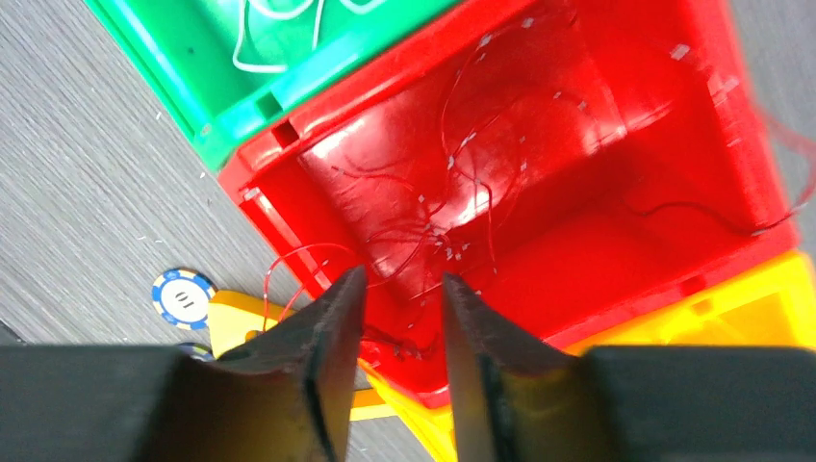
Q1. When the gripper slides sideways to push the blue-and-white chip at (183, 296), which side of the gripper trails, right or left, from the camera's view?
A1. right

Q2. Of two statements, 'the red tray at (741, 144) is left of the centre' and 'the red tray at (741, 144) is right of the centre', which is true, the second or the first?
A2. the second

